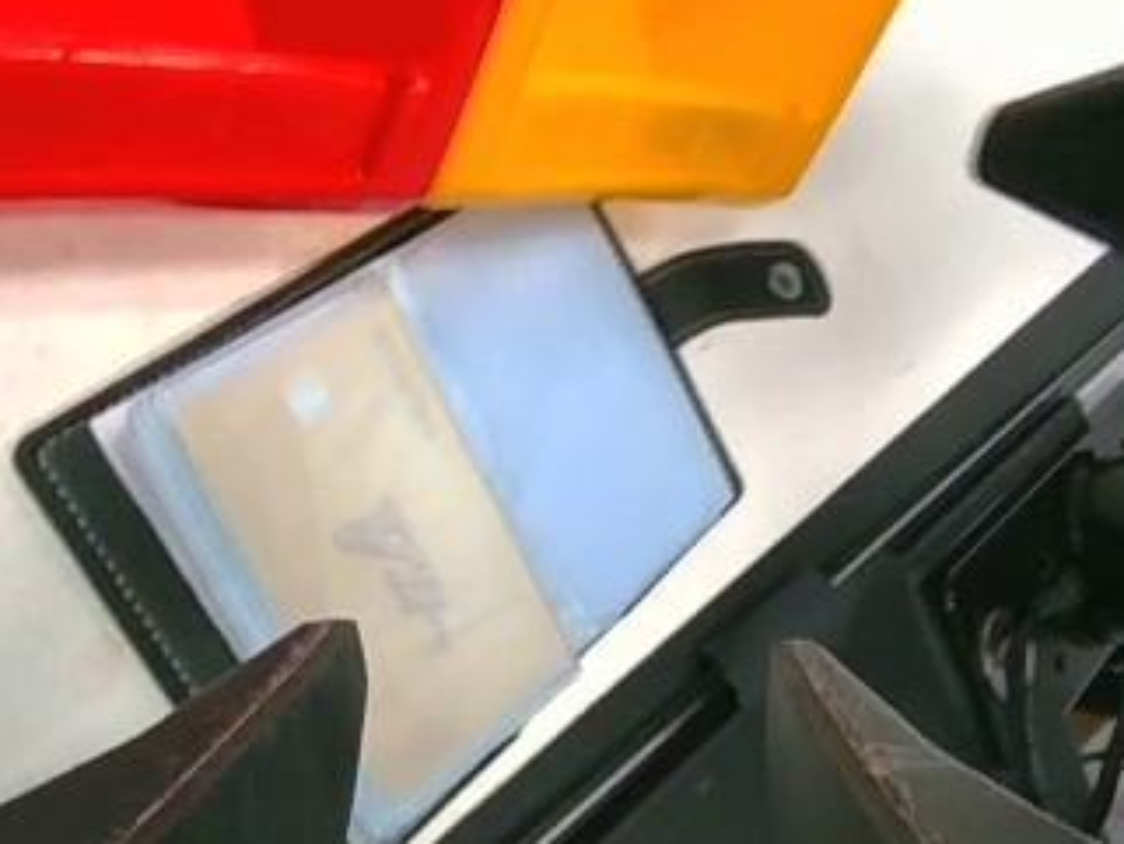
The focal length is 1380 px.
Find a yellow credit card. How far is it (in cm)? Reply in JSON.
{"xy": [327, 457], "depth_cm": 26.2}
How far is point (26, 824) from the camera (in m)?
0.090
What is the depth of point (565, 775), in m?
0.313
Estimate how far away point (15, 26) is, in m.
0.239
